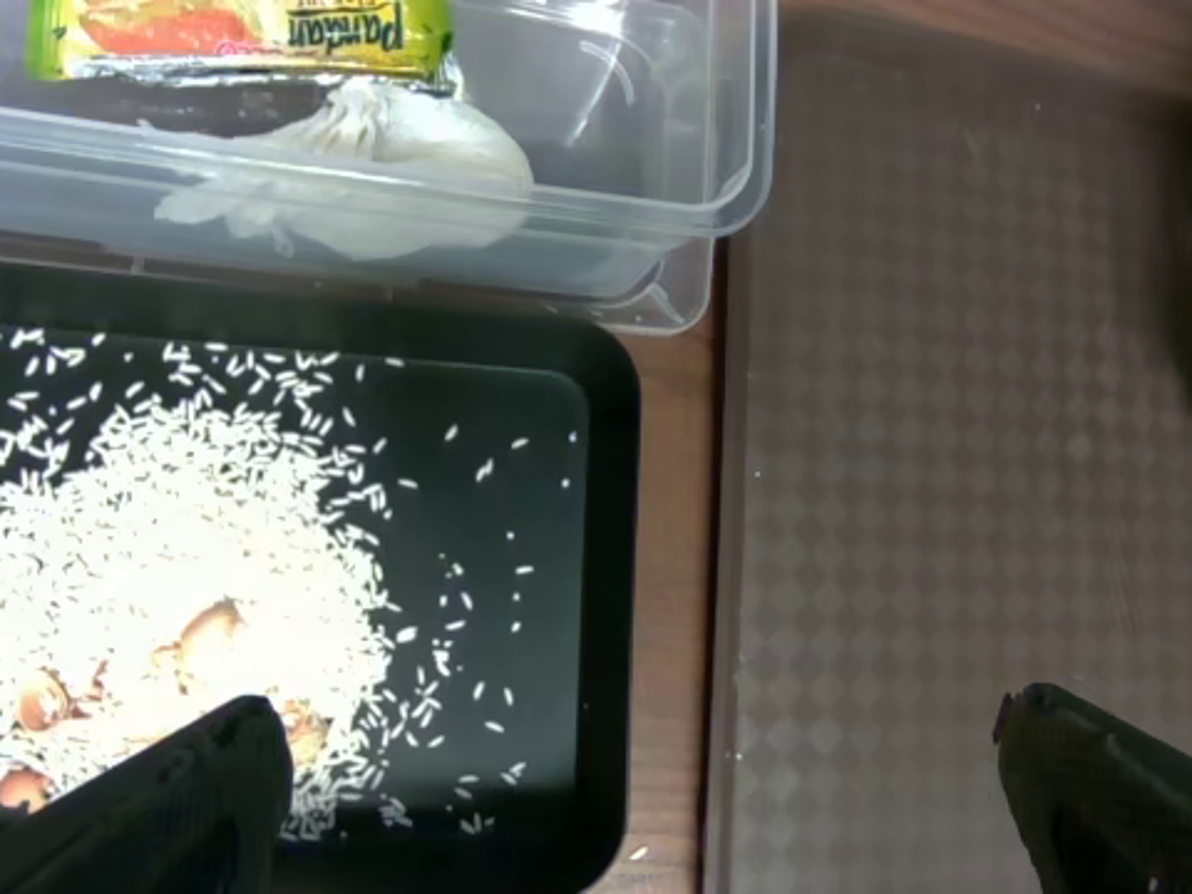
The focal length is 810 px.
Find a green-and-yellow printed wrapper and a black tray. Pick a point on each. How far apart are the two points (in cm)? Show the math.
Green-and-yellow printed wrapper: pixel (137, 38), depth ≈ 26.6 cm
Black tray: pixel (517, 376), depth ≈ 30.5 cm
Difference in the image plane ≈ 16.3 cm
Depth difference = 30.5 − 26.6 = 3.9 cm
Total distance = √(difference in the image plane² + depth difference²) = √(16.3² + 3.9²) = 16.8 cm
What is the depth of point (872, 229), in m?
0.350
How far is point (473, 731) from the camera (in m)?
0.285
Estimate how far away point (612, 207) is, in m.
0.219
